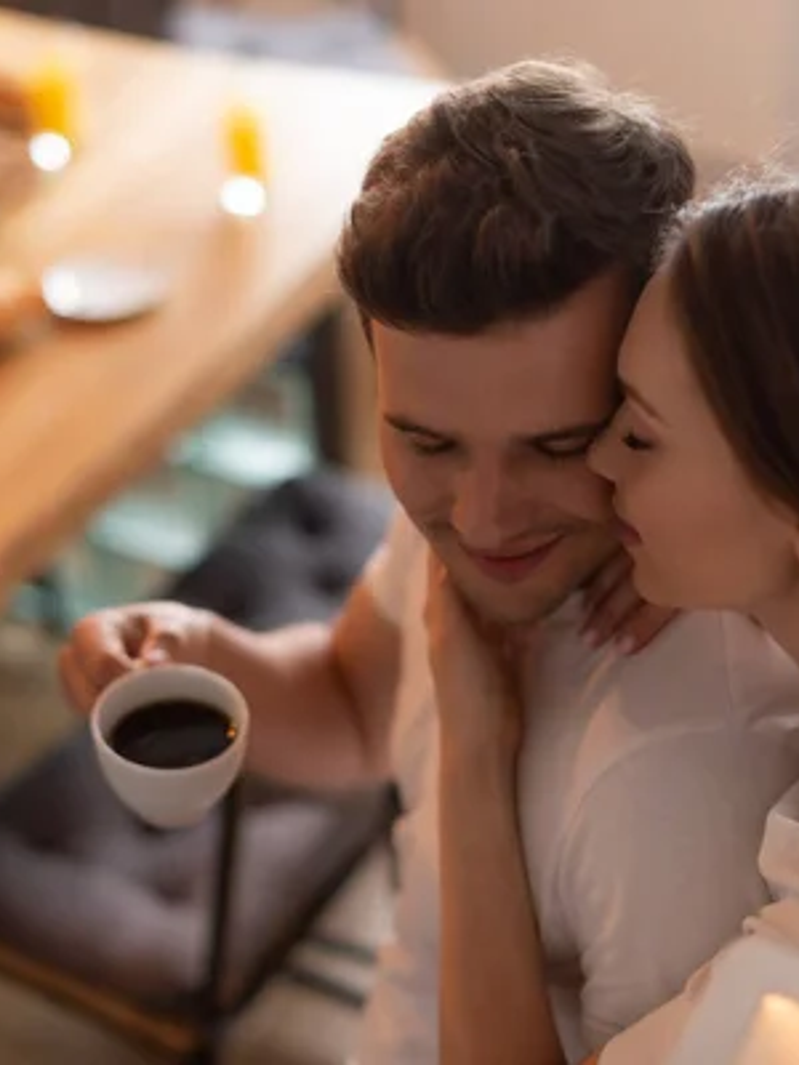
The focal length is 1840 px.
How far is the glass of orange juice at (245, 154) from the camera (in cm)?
216.0
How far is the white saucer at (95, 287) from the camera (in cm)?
201.2
